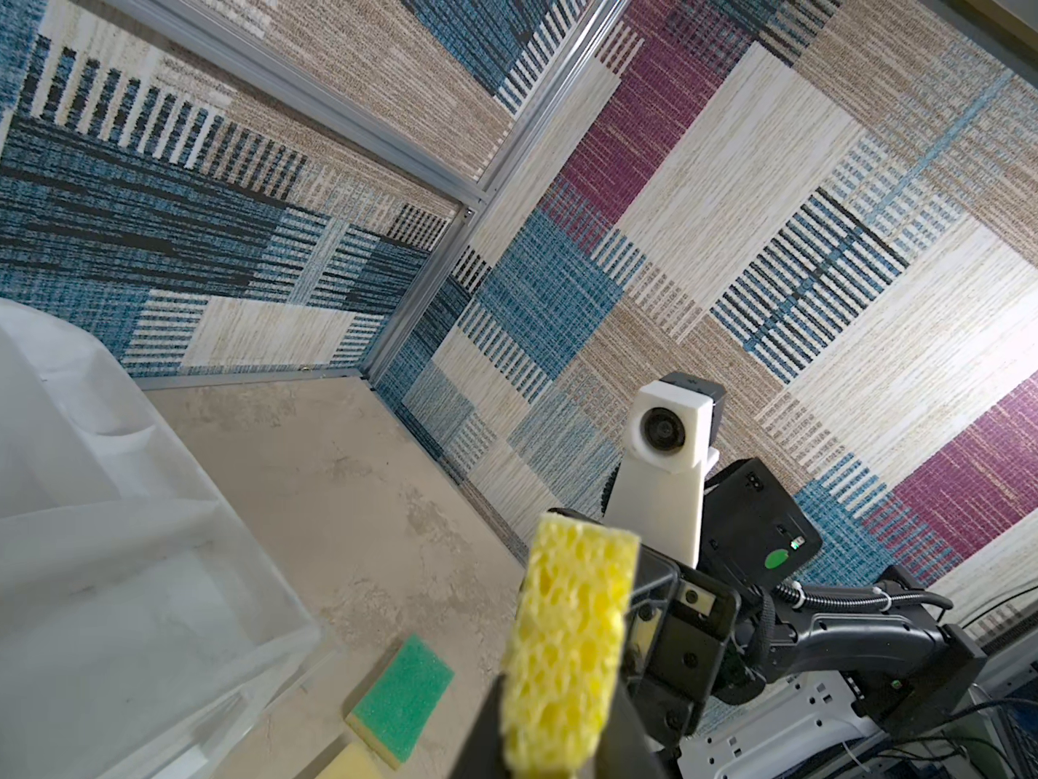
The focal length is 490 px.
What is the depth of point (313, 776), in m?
0.43
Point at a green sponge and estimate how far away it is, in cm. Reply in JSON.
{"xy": [389, 717], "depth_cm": 49.5}
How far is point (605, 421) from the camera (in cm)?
84.6
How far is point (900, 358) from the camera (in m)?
0.69
